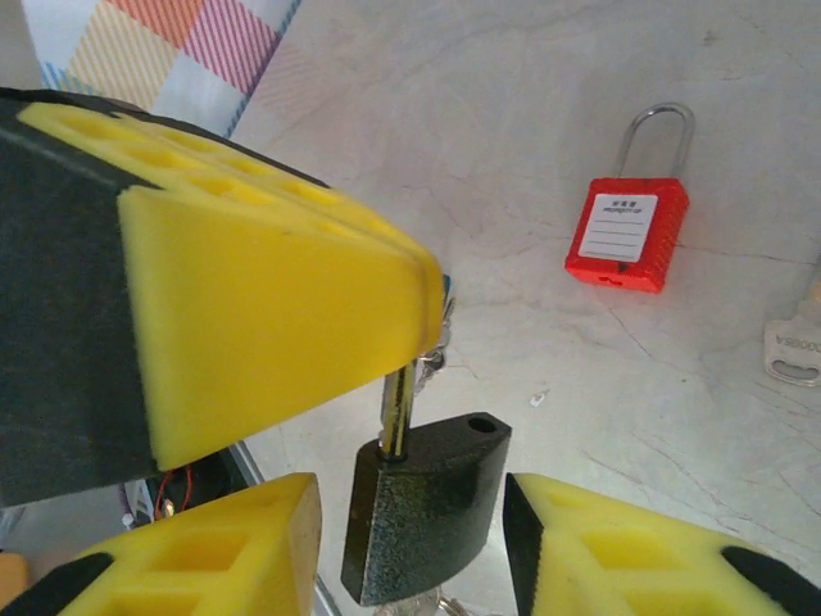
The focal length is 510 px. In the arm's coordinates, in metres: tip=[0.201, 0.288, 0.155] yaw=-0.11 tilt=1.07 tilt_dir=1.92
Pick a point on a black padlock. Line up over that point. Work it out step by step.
Black padlock: at (423, 513)
Spot straight below the gripper: (412, 499)
Offset right in the image ≈ 0.005 m
Offset up in the image ≈ -0.003 m
Image right, in the arm's axes = (cos(yaw), sin(yaw)) = (cos(-0.11), sin(-0.11)) = (0.994, -0.110)
Image up, in the arm's axes = (-sin(yaw), cos(yaw)) = (0.110, 0.994)
Move = offset right × image right + offset up × image up = 0.005 × (0.994, -0.110) + (-0.003) × (0.110, 0.994) = (0.005, -0.004) m
Target = tip + move = (0.201, 0.288) + (0.005, -0.004) = (0.206, 0.284) m
Distance to move = √(0.005² + (-0.004)²) = 0.006 m
Lined up before the move (within 0.02 m)? 0.006 < 0.02, so yes
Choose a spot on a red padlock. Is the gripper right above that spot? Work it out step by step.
Red padlock: at (629, 231)
Spot straight below the gripper: (412, 499)
Offset right in the image ≈ 0.022 m
Offset up in the image ≈ 0.112 m
Image right, in the arm's axes = (cos(yaw), sin(yaw)) = (cos(-0.11), sin(-0.11)) = (0.994, -0.110)
Image up, in the arm's axes = (-sin(yaw), cos(yaw)) = (0.110, 0.994)
Move = offset right × image right + offset up × image up = 0.022 × (0.994, -0.110) + 0.112 × (0.110, 0.994) = (0.034, 0.109) m
Target = tip + move = (0.201, 0.288) + (0.034, 0.109) = (0.235, 0.397) m
Distance to move = √(0.034² + 0.109²) = 0.114 m
Lined up (within 0.02 m)? 0.114 ≥ 0.02, so no
